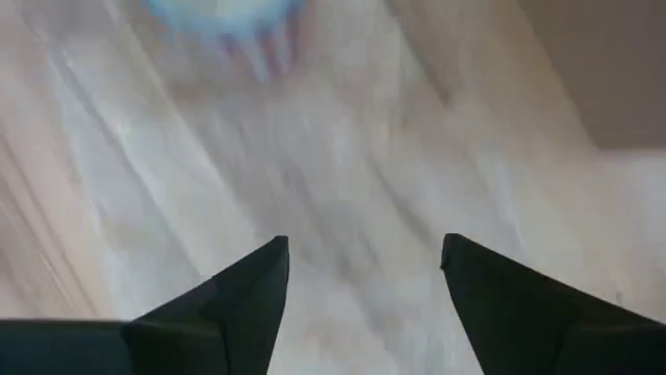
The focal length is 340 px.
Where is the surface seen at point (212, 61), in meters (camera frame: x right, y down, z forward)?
(-0.088, -0.092, 0.242)

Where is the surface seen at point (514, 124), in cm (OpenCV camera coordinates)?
(14.1, -5.1, 26.2)

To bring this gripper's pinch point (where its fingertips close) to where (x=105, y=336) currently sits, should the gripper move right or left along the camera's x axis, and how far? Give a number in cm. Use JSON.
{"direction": "left", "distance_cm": 3.4}

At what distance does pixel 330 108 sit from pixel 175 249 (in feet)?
0.499

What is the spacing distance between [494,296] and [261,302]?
0.053m

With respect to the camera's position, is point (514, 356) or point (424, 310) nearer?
point (514, 356)

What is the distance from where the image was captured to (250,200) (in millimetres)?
246

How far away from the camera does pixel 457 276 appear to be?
0.313ft

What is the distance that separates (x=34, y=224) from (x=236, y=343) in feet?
0.841

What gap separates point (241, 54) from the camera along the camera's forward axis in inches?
9.59

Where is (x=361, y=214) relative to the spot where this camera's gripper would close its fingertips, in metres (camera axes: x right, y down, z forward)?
(0.010, 0.000, 0.144)

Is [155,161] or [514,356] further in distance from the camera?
[155,161]

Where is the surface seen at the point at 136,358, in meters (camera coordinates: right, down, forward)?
(-0.021, 0.018, 0.036)

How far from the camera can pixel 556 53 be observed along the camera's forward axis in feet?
0.861

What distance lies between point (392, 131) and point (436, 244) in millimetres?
92

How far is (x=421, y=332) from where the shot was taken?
25.9 centimetres

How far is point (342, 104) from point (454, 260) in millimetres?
176

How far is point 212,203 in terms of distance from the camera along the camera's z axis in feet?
0.799

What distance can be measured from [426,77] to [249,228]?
0.572ft

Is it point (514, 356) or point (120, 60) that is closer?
point (514, 356)

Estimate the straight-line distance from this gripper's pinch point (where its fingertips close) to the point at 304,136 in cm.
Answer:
15.4

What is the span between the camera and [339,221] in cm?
25.2

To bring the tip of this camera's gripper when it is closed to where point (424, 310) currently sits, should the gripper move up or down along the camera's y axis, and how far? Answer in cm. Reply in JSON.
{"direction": "down", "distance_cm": 7.5}

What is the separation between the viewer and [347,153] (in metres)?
0.251

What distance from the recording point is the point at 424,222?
257 mm
